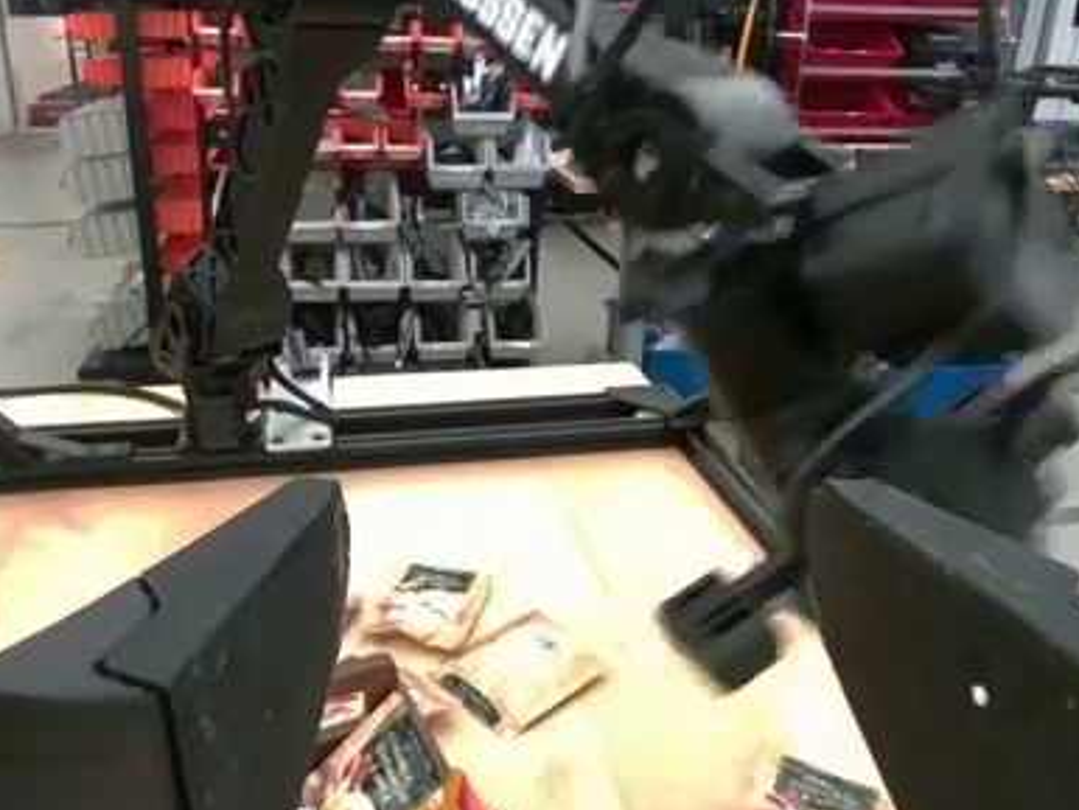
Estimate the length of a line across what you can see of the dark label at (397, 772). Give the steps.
True size ~ 2.8 cm
Edges: (371, 797), (427, 746)
Size in the image = sqrt((427 - 371)**2 + (797 - 746)**2) = 76 px
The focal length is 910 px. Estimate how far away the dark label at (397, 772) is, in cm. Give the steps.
Depth = focal length * true size / size in the image = 910 * 2.8 / 76 = 33.5 cm
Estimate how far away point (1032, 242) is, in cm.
27.7
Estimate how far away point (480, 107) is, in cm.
213.5
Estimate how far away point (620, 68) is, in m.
0.34
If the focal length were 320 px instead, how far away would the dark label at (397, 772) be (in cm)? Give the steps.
Depth = focal length * true size / size in the image = 320 * 2.8 / 76 = 11.8 cm
